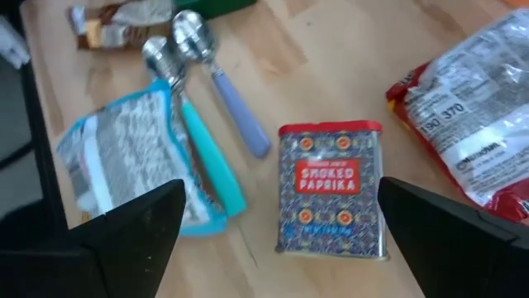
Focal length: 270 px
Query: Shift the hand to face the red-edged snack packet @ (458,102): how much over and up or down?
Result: 11.0 cm right and 2.4 cm up
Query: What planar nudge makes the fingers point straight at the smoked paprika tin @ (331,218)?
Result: 2.9 cm right and 3.8 cm down
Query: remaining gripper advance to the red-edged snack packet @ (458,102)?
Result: roughly 6.9 cm
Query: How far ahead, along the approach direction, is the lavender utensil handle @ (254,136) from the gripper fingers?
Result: roughly 11.9 cm
